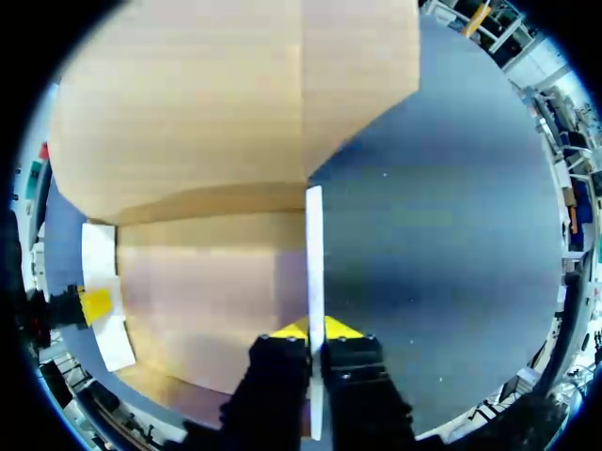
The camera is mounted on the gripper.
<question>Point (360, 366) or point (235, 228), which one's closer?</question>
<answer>point (360, 366)</answer>
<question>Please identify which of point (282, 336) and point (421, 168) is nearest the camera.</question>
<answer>point (282, 336)</answer>
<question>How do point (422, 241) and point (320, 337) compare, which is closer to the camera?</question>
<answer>point (320, 337)</answer>
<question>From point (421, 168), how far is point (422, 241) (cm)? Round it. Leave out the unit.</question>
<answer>5</answer>
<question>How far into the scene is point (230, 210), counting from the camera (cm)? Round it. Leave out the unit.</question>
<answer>10</answer>
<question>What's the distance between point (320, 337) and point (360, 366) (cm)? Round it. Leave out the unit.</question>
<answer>2</answer>
